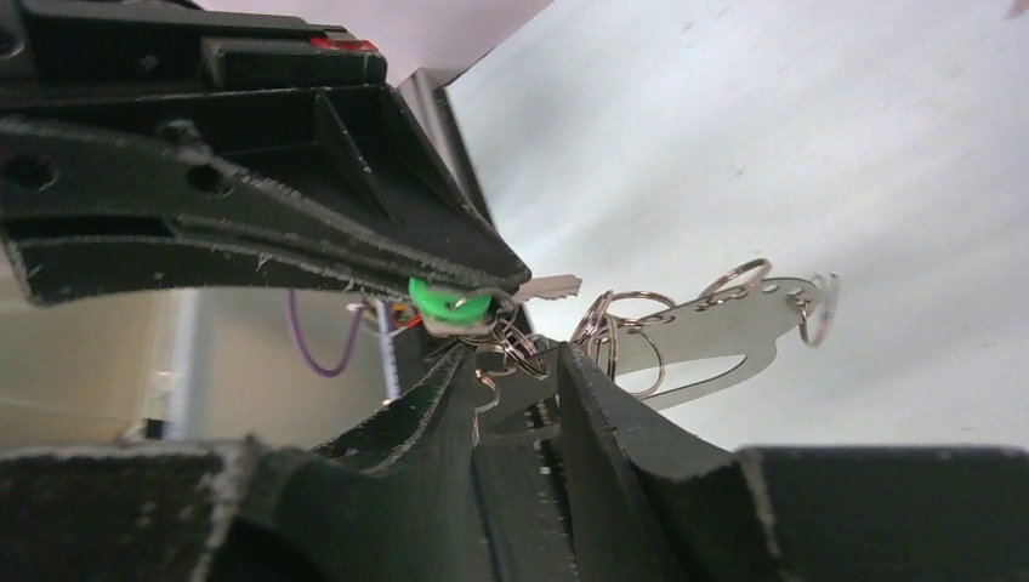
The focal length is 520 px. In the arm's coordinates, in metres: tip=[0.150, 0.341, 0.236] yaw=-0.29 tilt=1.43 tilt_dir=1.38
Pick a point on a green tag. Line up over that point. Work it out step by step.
Green tag: pixel (433, 302)
Going straight down, the gripper lands at: (516, 352)
Gap right in the picture ≈ -0.007 m
Gap up in the picture ≈ 0.005 m
Picture right, in the arm's axes = (cos(yaw), sin(yaw)) = (cos(-0.29), sin(-0.29)) = (0.958, -0.286)
Picture up, in the arm's axes = (-sin(yaw), cos(yaw)) = (0.286, 0.958)
Move = gap right × picture right + gap up × picture up = -0.007 × (0.958, -0.286) + 0.005 × (0.286, 0.958) = (-0.005, 0.007) m
New position = tip + move = (0.150, 0.341) + (-0.005, 0.007) = (0.145, 0.348) m
Distance to move = √((-0.005)² + 0.007²) = 0.009 m
Lined up before the move (within 0.02 m)? 0.009 < 0.02, so yes
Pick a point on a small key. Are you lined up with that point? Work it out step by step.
Small key: pixel (547, 287)
Going straight down, the gripper lands at: (516, 352)
Gap right in the picture ≈ 0.012 m
Gap up in the picture ≈ 0.017 m
Picture right, in the arm's axes = (cos(yaw), sin(yaw)) = (cos(-0.29), sin(-0.29)) = (0.958, -0.286)
Picture up, in the arm's axes = (-sin(yaw), cos(yaw)) = (0.286, 0.958)
Move = gap right × picture right + gap up × picture up = 0.012 × (0.958, -0.286) + 0.017 × (0.286, 0.958) = (0.016, 0.013) m
New position = tip + move = (0.150, 0.341) + (0.016, 0.013) = (0.166, 0.354) m
Distance to move = √(0.016² + 0.013²) = 0.021 m
Lined up (within 0.02 m)? 0.021 ≥ 0.02, so no
